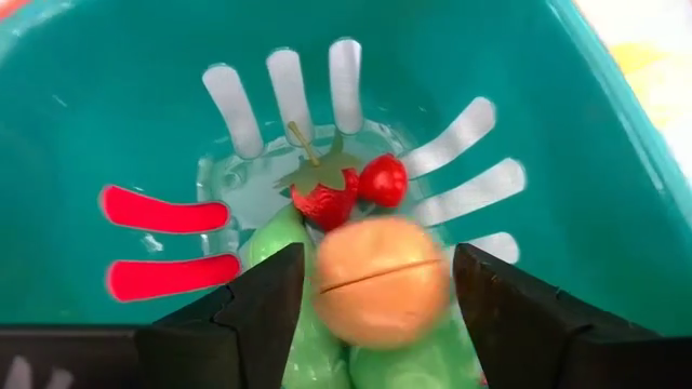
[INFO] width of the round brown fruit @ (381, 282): 42 millimeters
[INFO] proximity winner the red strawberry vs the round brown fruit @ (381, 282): the round brown fruit
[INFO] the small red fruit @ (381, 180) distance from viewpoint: 161 millimeters
